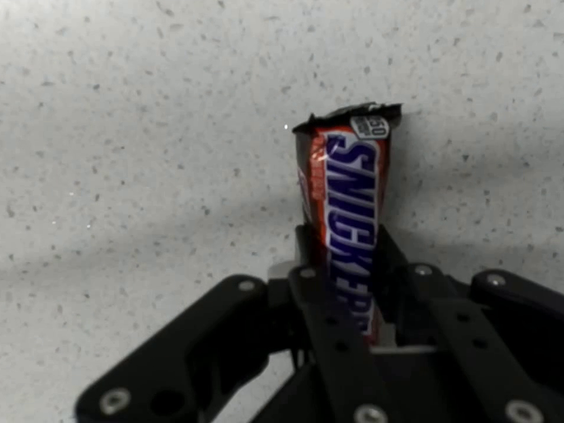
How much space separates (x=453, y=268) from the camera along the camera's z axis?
182 mm

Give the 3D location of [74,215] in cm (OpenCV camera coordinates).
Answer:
(-8.6, 0.2, 17.3)

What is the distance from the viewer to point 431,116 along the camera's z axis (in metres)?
0.164

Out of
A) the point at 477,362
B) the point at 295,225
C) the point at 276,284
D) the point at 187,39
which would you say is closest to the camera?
the point at 477,362

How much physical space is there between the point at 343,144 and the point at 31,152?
12.2 cm

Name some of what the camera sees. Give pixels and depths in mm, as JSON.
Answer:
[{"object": "bar", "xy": [351, 194], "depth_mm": 138}]

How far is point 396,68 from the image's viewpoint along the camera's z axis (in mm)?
158

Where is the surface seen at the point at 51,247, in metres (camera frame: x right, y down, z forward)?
(-0.097, 0.015, 0.177)

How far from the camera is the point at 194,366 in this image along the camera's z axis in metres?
0.096

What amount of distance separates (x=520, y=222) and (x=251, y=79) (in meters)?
0.122

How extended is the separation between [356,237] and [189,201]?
0.070m

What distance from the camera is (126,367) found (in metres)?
0.088

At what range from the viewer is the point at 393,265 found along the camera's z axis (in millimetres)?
134

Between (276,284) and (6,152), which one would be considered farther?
(6,152)

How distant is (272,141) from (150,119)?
0.048 metres

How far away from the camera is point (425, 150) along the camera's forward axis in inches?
6.60

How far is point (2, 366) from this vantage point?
193mm
